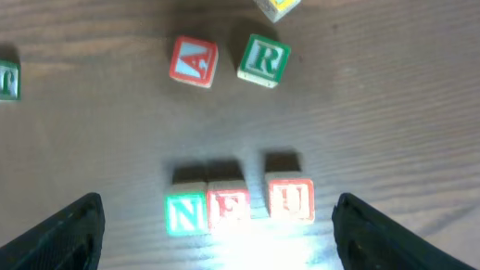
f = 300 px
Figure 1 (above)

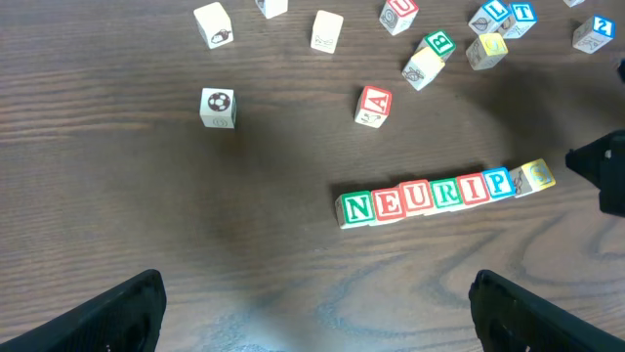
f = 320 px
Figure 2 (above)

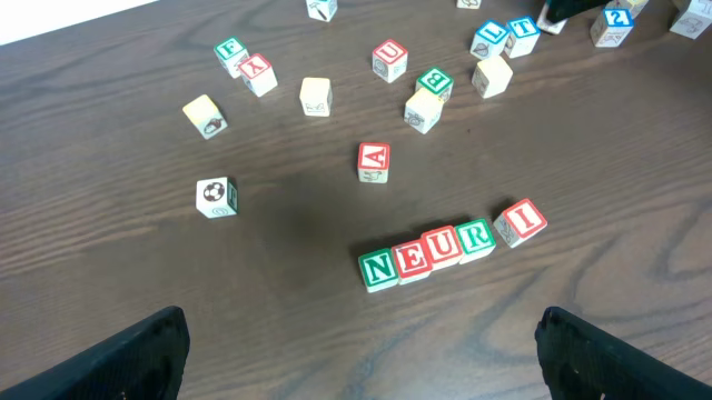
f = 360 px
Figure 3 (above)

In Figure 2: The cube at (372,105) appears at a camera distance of 33.0 cm.
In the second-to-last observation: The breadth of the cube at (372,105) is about 3.3 cm.
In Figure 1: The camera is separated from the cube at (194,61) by 21.5 cm.
